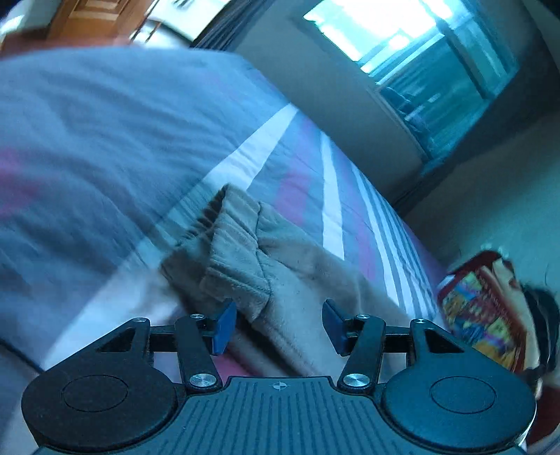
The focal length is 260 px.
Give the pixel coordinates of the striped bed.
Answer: (x=305, y=182)
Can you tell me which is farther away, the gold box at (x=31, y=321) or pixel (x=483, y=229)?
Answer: No gold box in view, so I can't say.
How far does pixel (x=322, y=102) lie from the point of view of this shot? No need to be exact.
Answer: About 1.68 metres.
